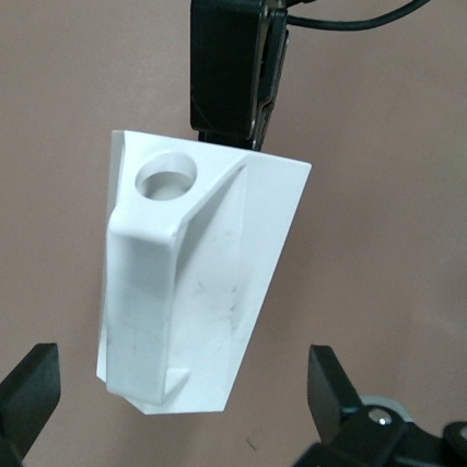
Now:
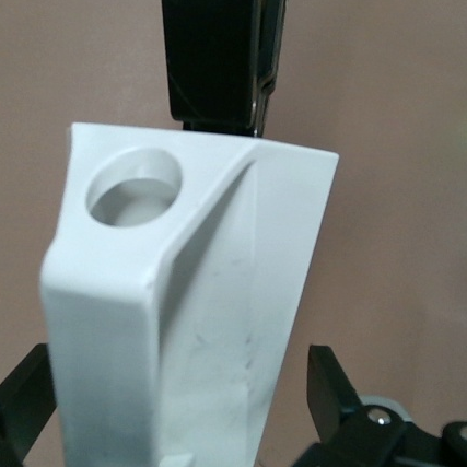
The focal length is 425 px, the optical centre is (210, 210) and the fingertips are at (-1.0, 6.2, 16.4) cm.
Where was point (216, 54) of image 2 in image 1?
[229, 84]
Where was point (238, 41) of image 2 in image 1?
[247, 76]
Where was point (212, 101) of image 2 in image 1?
[224, 120]
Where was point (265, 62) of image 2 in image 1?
[265, 90]
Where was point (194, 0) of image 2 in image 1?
[215, 43]
